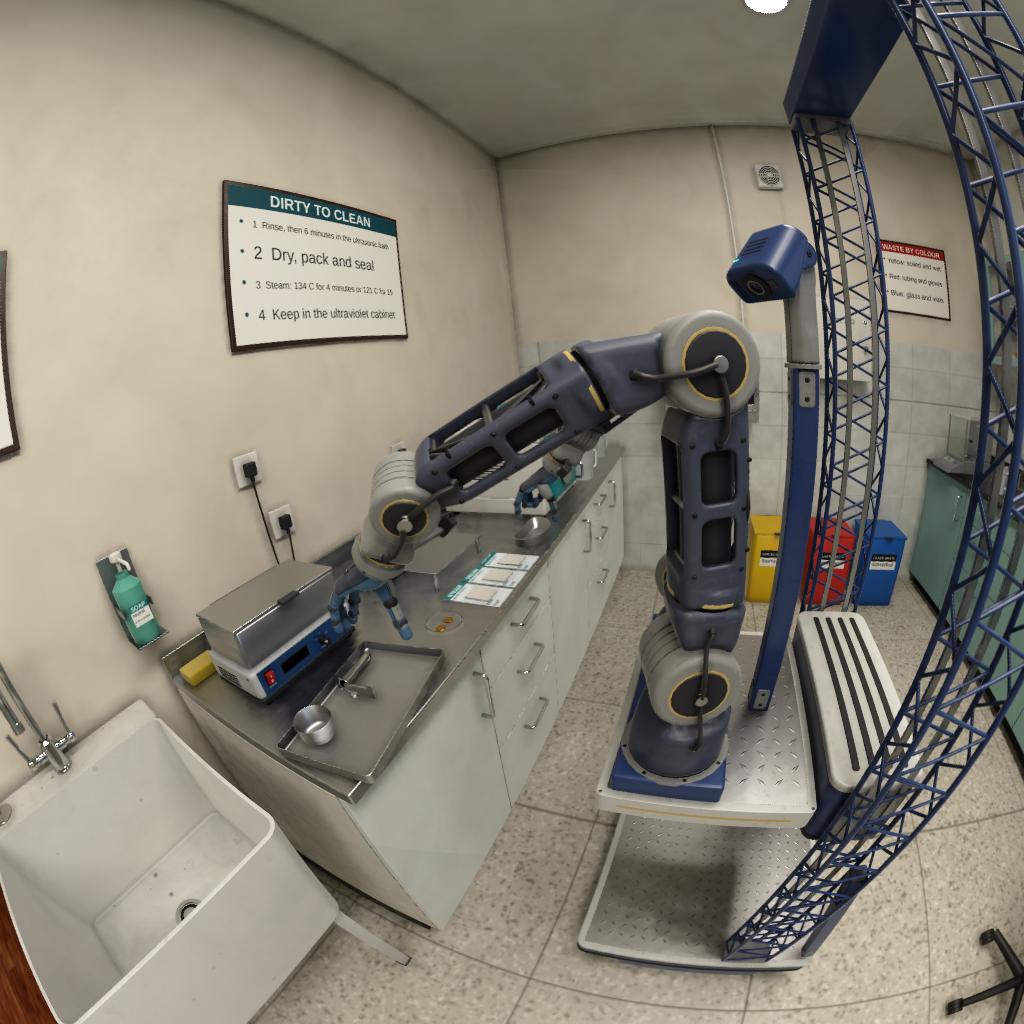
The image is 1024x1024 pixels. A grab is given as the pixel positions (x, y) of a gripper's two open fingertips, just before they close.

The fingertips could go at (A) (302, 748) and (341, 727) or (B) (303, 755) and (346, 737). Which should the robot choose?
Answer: A

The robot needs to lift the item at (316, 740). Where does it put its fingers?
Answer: [[305, 751], [341, 726]]

